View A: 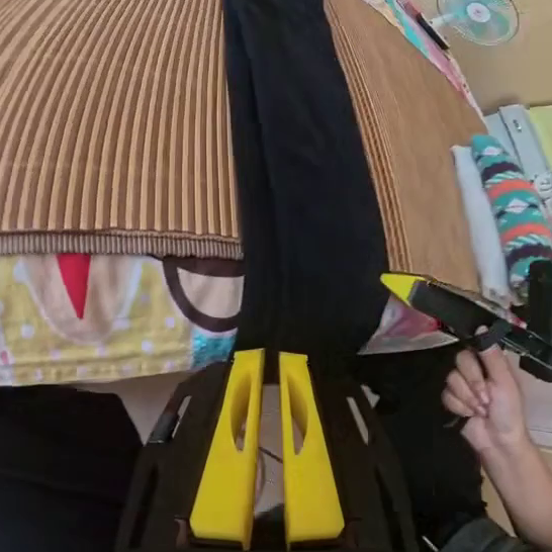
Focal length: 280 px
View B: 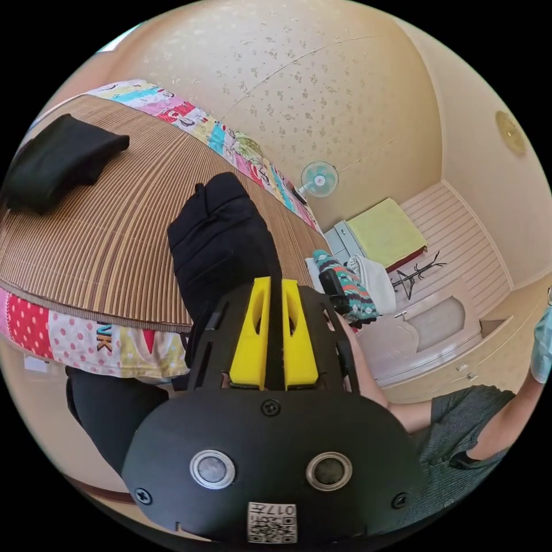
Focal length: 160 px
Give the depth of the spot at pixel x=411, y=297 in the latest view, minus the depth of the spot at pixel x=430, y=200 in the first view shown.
1664 millimeters
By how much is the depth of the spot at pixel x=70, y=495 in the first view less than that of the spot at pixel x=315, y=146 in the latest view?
1300 millimeters
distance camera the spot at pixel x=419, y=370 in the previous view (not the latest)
roughly 564 millimeters
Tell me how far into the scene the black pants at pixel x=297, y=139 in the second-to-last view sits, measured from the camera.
roughly 276 millimeters
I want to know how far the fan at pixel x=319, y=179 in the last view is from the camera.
roughly 1494 millimeters
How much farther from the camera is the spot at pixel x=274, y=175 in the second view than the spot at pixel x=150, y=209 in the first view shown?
1206 millimeters
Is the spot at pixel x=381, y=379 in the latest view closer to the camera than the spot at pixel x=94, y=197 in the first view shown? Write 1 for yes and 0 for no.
0
